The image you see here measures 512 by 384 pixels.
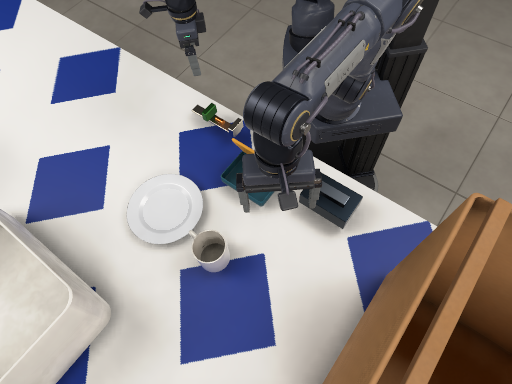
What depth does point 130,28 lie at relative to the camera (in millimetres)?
2626

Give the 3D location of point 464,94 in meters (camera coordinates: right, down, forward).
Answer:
(1.259, -0.589, 2.163)

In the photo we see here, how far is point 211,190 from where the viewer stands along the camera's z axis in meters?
1.055

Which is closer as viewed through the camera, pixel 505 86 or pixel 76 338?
pixel 76 338

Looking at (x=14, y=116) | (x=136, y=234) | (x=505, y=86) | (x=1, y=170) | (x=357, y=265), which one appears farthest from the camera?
(x=505, y=86)

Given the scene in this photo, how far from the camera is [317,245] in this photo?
37.75 inches

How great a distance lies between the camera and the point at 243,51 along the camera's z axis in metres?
2.446

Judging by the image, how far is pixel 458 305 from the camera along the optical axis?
0.428 metres

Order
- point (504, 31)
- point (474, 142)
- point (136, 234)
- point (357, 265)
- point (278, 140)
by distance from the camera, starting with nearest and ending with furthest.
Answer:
1. point (278, 140)
2. point (357, 265)
3. point (136, 234)
4. point (474, 142)
5. point (504, 31)

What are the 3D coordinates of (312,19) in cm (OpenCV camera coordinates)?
(17.5, -53.6, 111.2)

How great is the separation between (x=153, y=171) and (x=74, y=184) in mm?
243

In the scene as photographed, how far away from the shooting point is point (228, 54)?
244.1cm

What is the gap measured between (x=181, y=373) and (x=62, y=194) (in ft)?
2.075

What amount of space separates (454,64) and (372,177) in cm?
120.7

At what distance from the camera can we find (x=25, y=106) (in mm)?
1253

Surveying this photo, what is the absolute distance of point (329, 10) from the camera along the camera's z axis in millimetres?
1111

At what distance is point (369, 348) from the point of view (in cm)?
52.6

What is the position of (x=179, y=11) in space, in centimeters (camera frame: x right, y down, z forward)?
(-17.6, -41.5, 82.4)

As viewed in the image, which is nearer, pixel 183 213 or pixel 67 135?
pixel 183 213

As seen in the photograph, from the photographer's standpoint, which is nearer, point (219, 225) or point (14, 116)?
point (219, 225)

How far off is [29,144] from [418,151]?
6.059 ft

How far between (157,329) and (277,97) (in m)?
0.692

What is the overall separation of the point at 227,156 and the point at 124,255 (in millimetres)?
412
